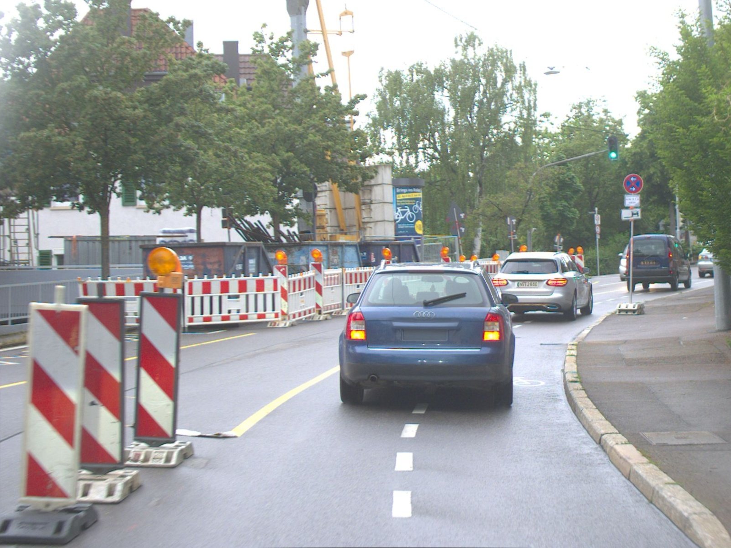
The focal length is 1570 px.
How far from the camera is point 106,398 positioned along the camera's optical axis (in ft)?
31.9

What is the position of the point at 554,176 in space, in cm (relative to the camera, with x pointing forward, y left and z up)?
(6524, -791, 402)

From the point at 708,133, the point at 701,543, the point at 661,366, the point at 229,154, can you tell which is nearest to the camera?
the point at 701,543

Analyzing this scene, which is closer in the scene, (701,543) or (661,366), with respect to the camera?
(701,543)

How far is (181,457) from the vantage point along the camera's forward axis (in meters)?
11.1

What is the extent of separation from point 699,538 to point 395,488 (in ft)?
8.53

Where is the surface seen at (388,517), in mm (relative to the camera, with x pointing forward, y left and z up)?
(9239, -137, -1428)

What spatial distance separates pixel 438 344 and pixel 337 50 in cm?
3634

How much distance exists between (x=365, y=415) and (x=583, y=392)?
254 cm

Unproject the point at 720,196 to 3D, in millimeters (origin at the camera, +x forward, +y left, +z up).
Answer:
(21808, -4955, 1075)

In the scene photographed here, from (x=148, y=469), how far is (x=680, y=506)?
3.85 meters

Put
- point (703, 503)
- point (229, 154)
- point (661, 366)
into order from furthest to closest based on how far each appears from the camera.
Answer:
point (229, 154) > point (661, 366) > point (703, 503)

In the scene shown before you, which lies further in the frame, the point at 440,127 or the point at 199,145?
the point at 440,127

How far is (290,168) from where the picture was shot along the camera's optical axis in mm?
39832

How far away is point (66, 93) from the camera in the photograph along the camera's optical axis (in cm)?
3328

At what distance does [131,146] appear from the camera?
106ft

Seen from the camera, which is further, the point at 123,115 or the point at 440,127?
the point at 440,127

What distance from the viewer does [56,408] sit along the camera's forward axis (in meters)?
8.25

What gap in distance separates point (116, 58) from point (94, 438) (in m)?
24.0

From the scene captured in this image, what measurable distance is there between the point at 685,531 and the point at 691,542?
0.64ft

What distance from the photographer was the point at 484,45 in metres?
76.1

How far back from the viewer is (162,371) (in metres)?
11.2

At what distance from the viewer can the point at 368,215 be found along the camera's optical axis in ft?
169
